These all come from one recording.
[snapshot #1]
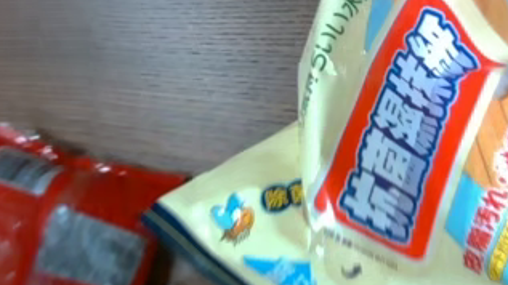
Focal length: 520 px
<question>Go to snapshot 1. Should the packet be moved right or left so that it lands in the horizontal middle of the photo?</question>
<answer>right</answer>
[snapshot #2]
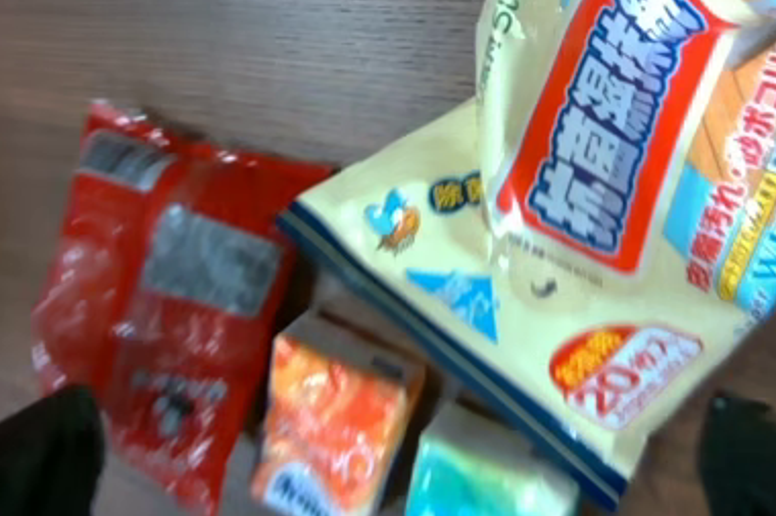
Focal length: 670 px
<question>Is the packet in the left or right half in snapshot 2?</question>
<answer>left</answer>
